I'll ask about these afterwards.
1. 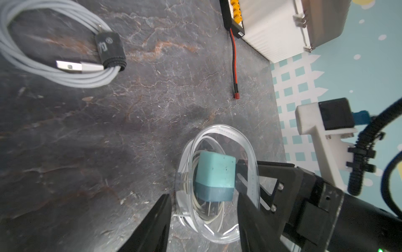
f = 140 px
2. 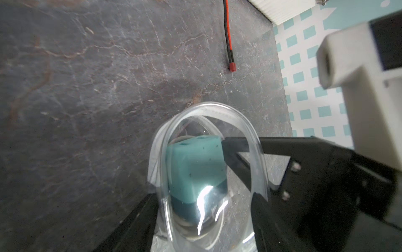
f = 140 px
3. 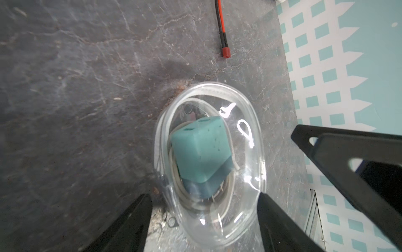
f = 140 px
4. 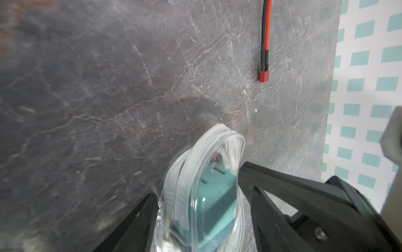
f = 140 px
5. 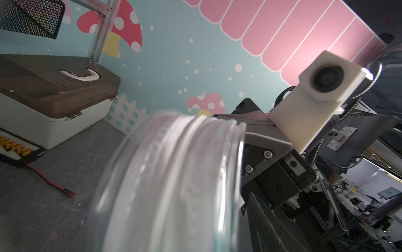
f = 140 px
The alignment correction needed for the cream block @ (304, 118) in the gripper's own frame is 10 cm right and 3 cm up.
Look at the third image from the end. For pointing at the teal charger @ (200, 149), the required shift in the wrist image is up.
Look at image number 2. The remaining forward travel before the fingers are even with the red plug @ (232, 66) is 16 cm.
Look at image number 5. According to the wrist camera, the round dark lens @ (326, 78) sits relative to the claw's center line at 7 cm up.
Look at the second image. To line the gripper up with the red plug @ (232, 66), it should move 5 cm right and 6 cm up.
